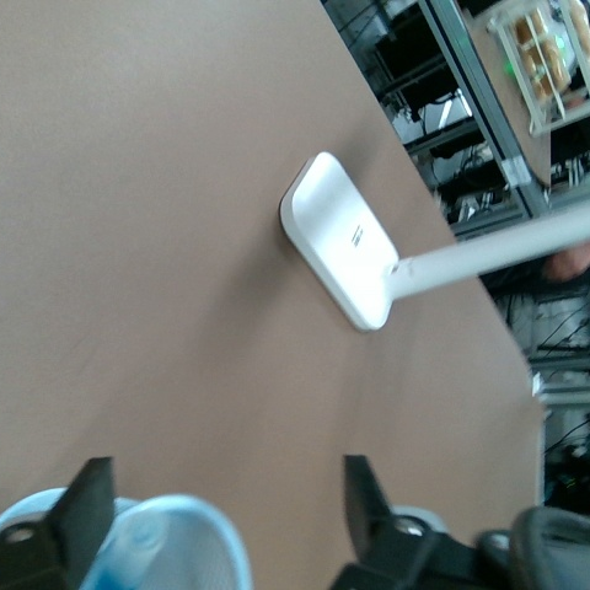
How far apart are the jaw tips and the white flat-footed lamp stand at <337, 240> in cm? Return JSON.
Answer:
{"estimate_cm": 32.2}
